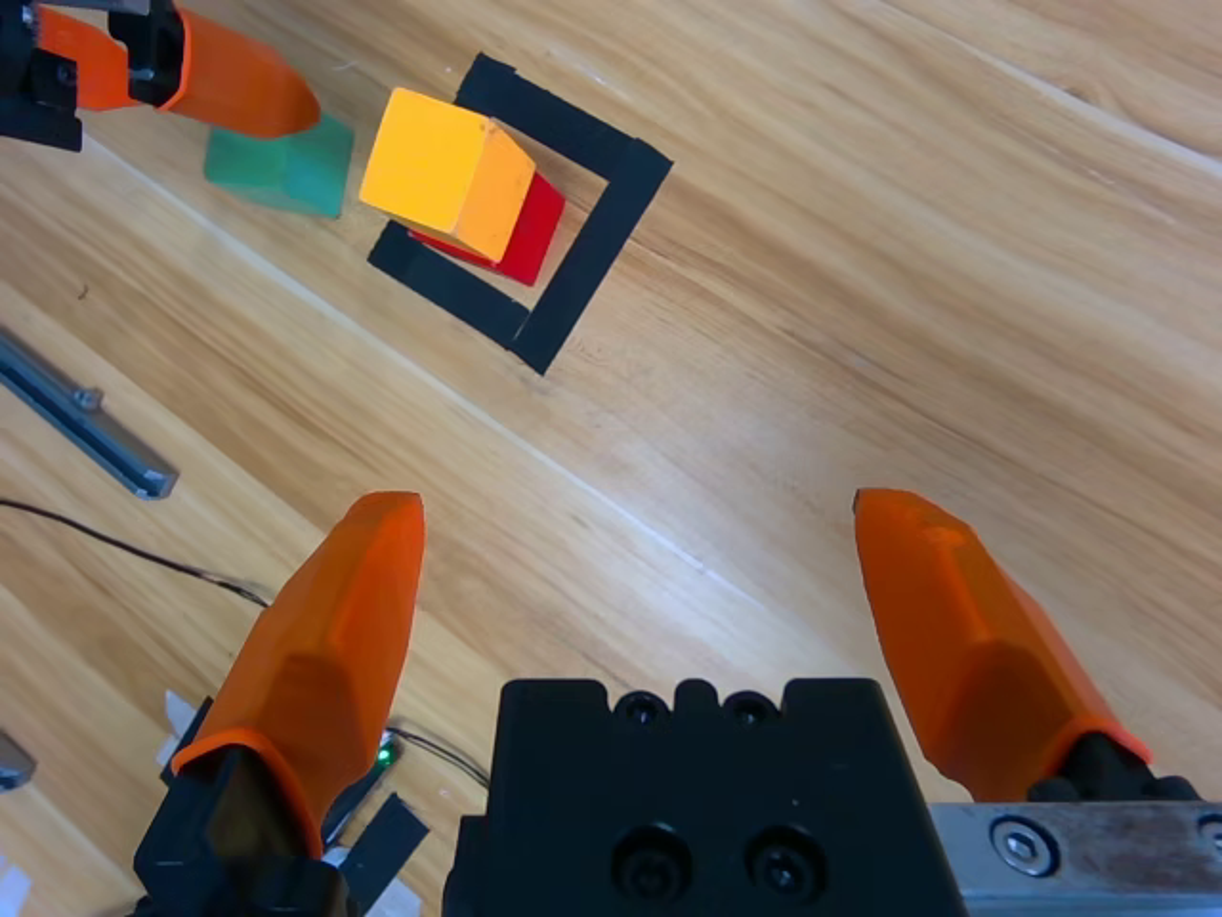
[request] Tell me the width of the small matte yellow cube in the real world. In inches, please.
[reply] 2.1
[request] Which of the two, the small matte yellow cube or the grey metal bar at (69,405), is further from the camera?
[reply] grey metal bar
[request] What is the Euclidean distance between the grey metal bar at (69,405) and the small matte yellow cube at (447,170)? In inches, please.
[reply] 10.3
